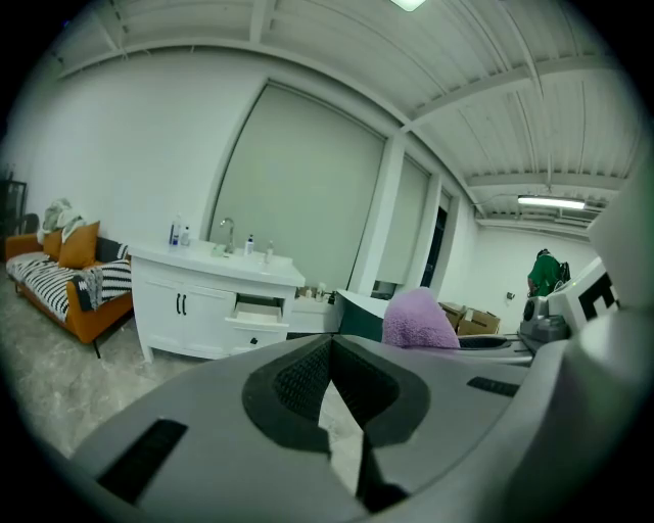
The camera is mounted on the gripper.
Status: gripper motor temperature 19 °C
How far from the camera would you say the cloth seen at column 417, row 319 is? Answer in mm. Answer in JSON.

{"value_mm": 122}

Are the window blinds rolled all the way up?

No, the blinds are pulled down over the windows.

What's the as-the-crow-flies distance from the cloth seen at column 417, row 319 to point column 202, row 211? Answer in mm. Answer in JSON.

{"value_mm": 1354}

Which one is closer to the lens, point column 342, row 131 or the white sink cabinet seen at column 193, row 302, in this image? Answer in JSON.

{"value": "white sink cabinet seen at column 193, row 302"}

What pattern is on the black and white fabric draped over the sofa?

Stripes

distance camera point column 236, row 210
Answer in mm. Answer in JSON.

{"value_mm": 1170}

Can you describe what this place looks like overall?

It is a bright room with white walls, a white beamed ceiling and large covered windows. A sofa with cushions and a throw stands on the left beside a white cabinet with a faucet, while cardboard boxes sit farther back on the right. The grey gripper fills the foreground, with a fuzzy purple item just beyond it.

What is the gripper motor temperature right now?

19 °C

